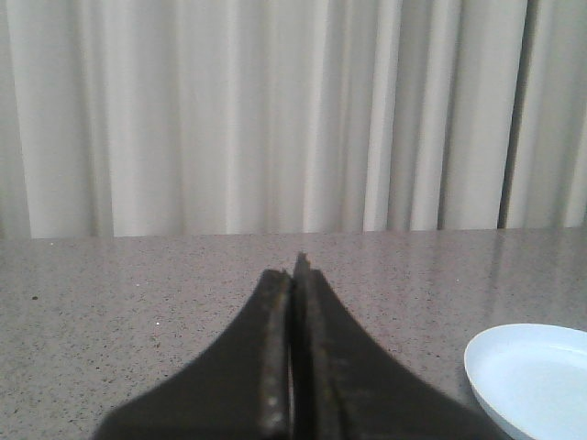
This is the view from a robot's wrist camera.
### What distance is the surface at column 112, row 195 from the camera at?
roughly 29.1 in

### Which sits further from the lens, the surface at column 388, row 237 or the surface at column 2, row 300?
the surface at column 388, row 237

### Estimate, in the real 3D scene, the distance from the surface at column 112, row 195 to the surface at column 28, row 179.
roughly 4.8 in

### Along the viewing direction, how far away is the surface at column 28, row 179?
roughly 27.7 in

